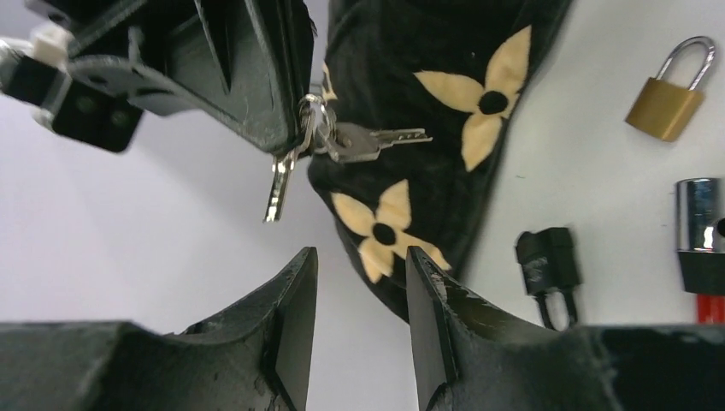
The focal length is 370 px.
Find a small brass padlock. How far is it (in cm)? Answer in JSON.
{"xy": [665, 104], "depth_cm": 22.8}
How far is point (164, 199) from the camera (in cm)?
75.5
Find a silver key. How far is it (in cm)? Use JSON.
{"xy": [285, 160], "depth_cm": 12.4}
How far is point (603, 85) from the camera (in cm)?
29.1
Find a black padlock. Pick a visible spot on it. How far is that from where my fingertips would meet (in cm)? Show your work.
Where the fingertips would meet: at (363, 253), depth ≈ 14.9 cm
Black padlock: at (545, 248), depth ≈ 30.6 cm
Forward = object depth - fingertip depth = 30.6 - 14.9 = 15.7 cm
Right of the fingertips ≈ 14.9 cm
Down from the fingertips ≈ 1.6 cm
Distance = sqrt(forward^2 + right^2 + down^2) = sqrt(15.7^2 + 14.9^2 + 1.6^2) = 21.7 cm
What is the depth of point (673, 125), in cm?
22.3
